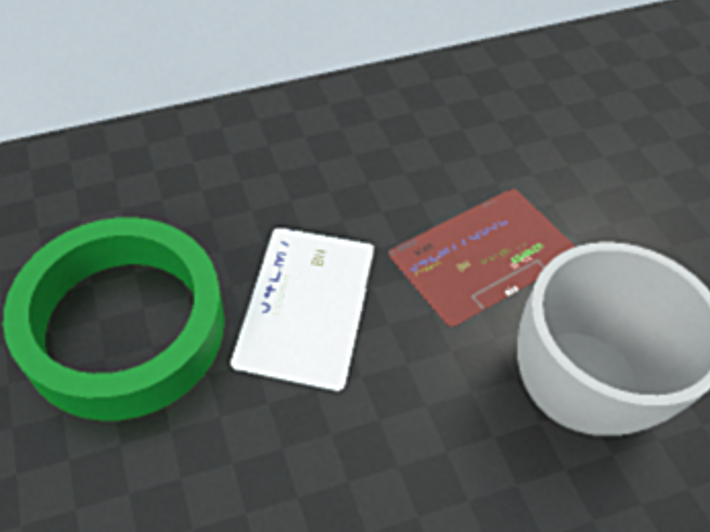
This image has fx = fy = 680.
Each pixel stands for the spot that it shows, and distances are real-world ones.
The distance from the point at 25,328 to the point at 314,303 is 5 inches.
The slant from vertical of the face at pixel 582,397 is 1°.
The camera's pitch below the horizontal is 54°.
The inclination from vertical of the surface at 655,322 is 11°.
